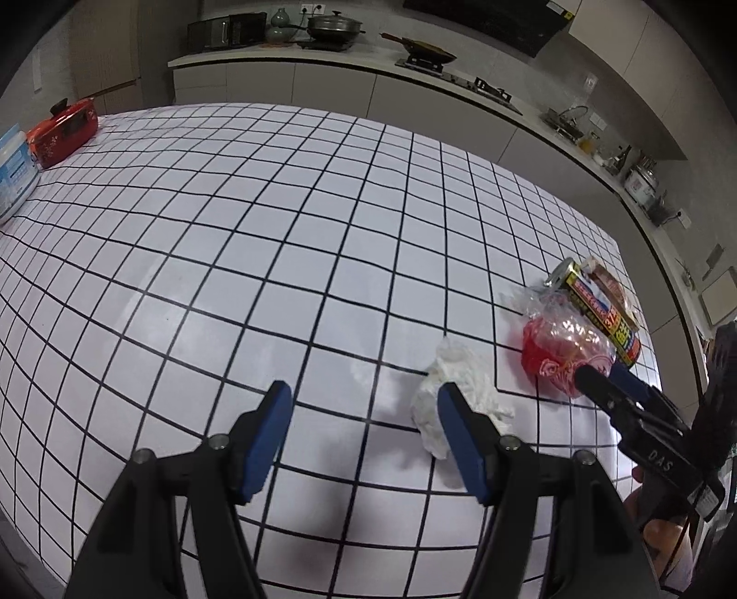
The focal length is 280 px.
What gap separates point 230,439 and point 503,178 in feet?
1.566

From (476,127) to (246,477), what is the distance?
1632 millimetres

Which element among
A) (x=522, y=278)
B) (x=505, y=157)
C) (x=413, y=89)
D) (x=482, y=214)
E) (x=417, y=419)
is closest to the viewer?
(x=417, y=419)

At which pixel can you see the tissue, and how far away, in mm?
(475, 384), 170 mm

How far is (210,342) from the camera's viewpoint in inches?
6.55

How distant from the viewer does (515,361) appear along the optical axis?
0.206m

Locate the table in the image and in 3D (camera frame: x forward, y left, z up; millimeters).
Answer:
(277, 231), at (223, 70, 70)

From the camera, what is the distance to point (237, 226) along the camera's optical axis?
0.218 m

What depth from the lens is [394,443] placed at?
0.522 feet

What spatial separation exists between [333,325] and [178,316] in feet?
0.368

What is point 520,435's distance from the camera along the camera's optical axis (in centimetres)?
17.3

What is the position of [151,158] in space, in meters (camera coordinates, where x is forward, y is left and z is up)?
(0.253, 0.274, 0.205)

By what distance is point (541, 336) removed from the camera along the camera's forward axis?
0.189 m

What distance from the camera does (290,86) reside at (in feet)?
3.722

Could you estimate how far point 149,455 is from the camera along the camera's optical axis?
0.061 meters

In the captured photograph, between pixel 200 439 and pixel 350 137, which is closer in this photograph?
pixel 200 439

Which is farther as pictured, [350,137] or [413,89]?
[413,89]

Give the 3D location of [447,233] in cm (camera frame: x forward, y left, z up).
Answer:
(26.5, -8.8, 8.0)

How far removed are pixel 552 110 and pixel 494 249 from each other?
6.179 feet
